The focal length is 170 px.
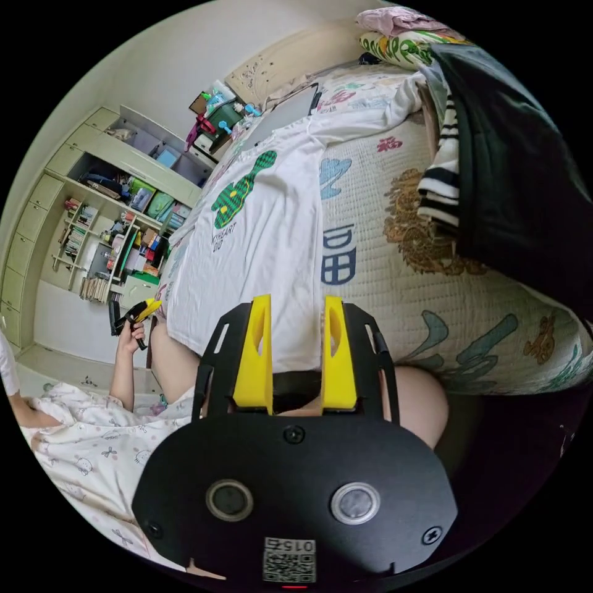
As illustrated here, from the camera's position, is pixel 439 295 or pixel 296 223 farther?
pixel 296 223

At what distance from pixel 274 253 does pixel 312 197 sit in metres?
0.14

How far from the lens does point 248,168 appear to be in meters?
0.58

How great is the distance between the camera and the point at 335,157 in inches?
13.10

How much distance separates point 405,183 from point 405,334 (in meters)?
0.25

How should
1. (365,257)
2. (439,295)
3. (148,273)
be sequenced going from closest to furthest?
(439,295)
(365,257)
(148,273)

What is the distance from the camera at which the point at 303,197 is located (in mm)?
335

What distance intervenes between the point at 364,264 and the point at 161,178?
12.402ft

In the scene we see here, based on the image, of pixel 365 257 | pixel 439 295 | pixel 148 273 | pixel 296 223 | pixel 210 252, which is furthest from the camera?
pixel 148 273

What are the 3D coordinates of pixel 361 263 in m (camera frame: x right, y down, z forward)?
(0.097, -0.054, 0.233)

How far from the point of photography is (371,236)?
0.765ft

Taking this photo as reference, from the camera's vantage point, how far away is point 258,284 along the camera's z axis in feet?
1.11

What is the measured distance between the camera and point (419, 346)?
176mm

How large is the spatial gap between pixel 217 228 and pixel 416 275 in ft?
2.01

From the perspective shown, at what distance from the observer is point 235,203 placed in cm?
53.4

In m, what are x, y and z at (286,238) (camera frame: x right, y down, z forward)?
(-0.012, -0.122, 0.325)

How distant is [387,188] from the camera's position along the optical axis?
0.23 m

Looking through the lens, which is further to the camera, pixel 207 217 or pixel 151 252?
pixel 151 252

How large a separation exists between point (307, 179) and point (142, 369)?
4.29 m

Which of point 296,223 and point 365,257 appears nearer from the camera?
point 365,257

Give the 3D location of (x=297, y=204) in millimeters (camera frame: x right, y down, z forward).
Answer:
(9, -205, 337)

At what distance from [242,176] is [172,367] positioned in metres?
0.80

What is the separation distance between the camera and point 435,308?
16.4cm
